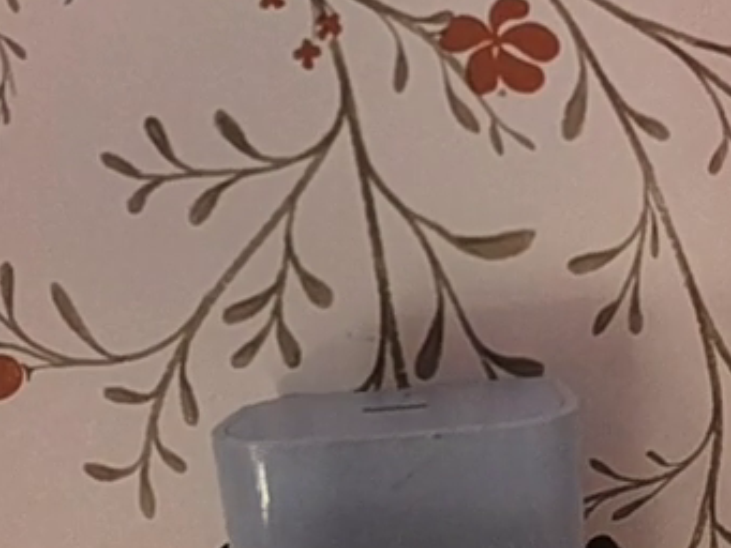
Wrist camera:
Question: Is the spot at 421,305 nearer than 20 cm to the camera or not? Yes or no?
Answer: yes

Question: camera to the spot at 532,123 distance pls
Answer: Roughly 9.9 cm.

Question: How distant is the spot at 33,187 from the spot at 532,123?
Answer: Roughly 7.7 cm.

